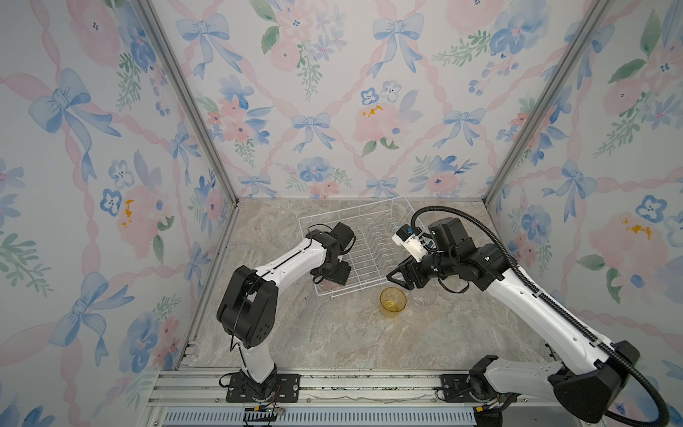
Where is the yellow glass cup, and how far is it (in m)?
(392, 300), 0.912 m
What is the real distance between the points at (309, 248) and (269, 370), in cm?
31.7
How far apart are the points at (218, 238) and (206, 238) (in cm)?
8.9
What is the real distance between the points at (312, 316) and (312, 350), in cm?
10.8
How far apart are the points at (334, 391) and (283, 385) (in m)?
0.15
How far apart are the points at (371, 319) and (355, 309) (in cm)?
6.3
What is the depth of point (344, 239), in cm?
74.5
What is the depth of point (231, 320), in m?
0.48
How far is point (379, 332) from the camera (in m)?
0.86
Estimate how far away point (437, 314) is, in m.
0.90
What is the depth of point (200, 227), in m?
1.00
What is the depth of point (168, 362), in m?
0.82
